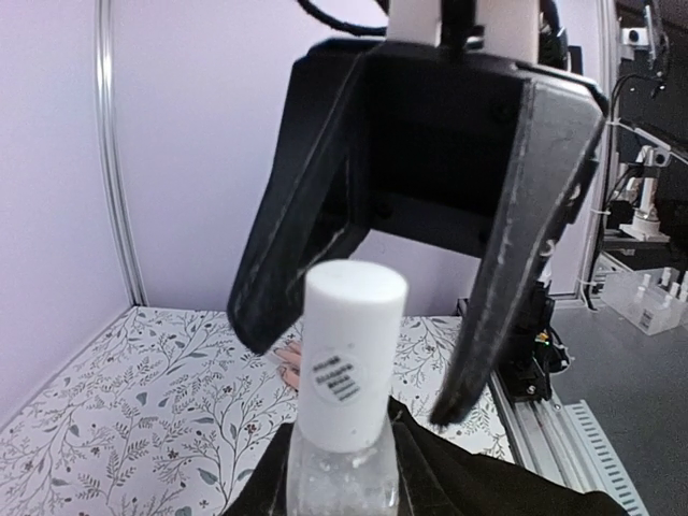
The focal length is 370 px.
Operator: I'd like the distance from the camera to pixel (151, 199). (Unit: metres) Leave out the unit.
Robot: 0.710
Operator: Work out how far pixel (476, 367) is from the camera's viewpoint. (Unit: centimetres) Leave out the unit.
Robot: 6.0
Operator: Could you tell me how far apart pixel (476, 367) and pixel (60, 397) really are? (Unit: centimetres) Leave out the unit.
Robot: 64.0
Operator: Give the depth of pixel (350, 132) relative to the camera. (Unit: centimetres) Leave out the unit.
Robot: 9.8
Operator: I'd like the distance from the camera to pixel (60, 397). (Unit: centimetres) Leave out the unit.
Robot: 43.7
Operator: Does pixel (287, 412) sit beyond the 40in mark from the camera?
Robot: no
